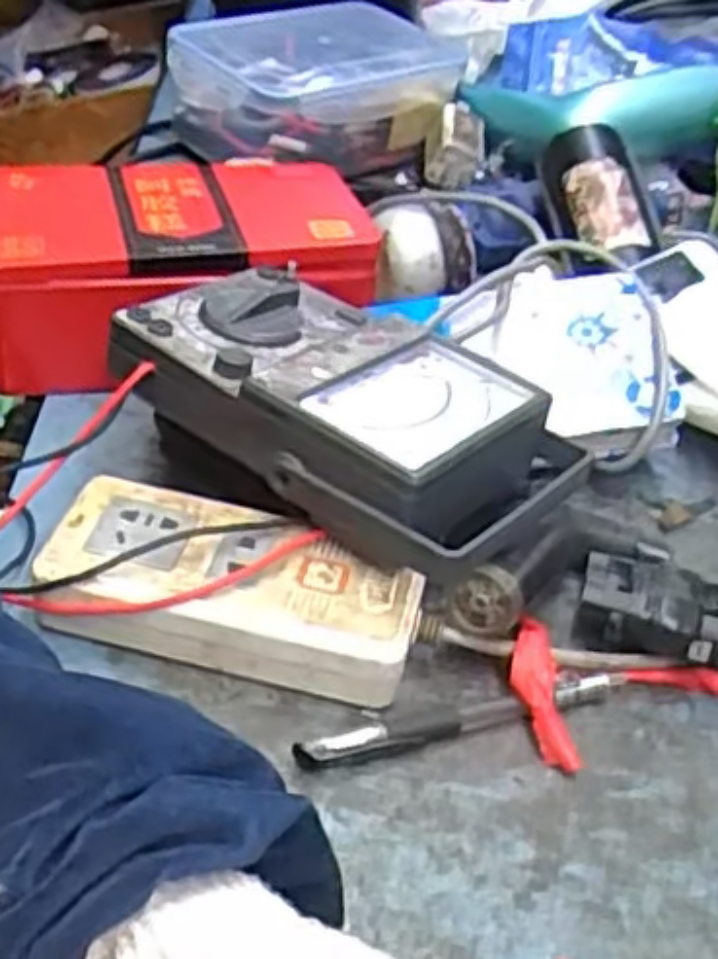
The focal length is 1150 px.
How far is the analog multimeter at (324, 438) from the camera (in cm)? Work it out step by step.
Edge pixels: (123, 310), (540, 534)
Physical span across the view ≈ 20.6 cm
Apparent span = sqrt((540 - 123)^2 + (534 - 310)^2) = 473 px
Distance = focal length * physical span / apparent span = 1150 * 20.6 / 473 = 50.1 cm
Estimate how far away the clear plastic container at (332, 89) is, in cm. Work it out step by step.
Edge pixels: (166, 69), (465, 69)
Physical span across the view ≈ 22.0 cm
Apparent span = 465 - 166 = 299 px
Distance = focal length * physical span / apparent span = 1150 * 22.0 / 299 = 84.6 cm
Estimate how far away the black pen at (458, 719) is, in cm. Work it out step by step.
Edge pixels: (295, 761), (624, 679)
Physical span across the view ≈ 12.8 cm
Apparent span = sqrt((624 - 295)^2 + (761 - 679)^2) = 339 px
Distance = focal length * physical span / apparent span = 1150 * 12.8 / 339 = 43.4 cm
